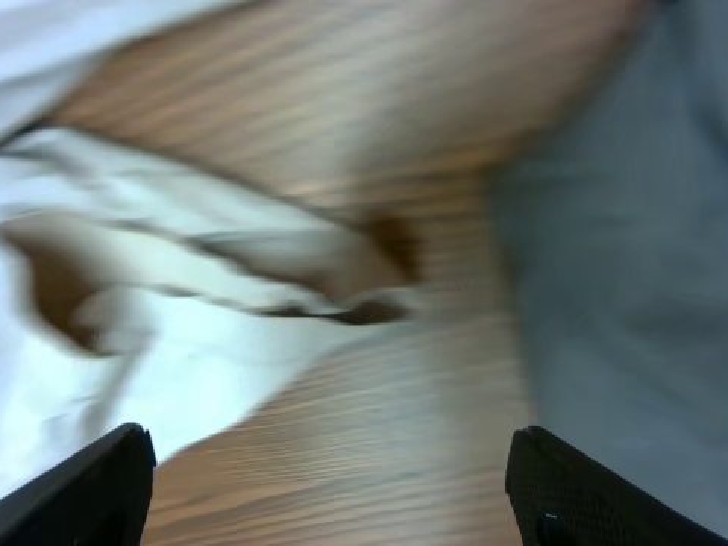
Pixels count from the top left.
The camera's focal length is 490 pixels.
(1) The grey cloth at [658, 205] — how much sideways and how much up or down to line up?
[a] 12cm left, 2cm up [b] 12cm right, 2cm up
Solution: b
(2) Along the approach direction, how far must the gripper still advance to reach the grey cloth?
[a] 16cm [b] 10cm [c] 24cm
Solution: b
